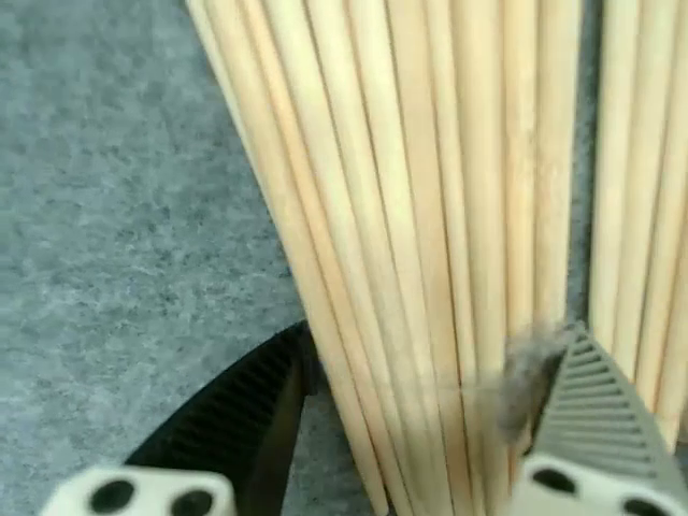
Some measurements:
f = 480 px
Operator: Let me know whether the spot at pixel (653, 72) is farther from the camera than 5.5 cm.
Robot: yes
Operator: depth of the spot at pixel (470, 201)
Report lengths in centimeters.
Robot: 9
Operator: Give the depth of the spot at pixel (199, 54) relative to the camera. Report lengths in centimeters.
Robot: 8
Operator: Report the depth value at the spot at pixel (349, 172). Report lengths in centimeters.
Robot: 9
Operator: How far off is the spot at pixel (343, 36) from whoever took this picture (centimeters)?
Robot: 8
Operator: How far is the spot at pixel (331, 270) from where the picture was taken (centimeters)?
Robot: 9
